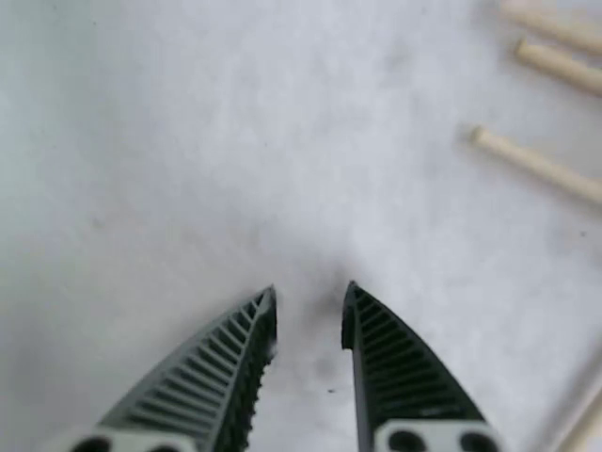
I wonder if the point at (130, 98) is further away from the camera than the point at (429, 394).
(A) No
(B) Yes
B
At what distance from the camera does the point at (114, 62) appear?
(A) 13cm
(B) 7cm
A
What's the as-the-crow-flies distance from the point at (130, 98) to the point at (138, 30)?
(A) 4cm
(B) 7cm
(C) 2cm
C
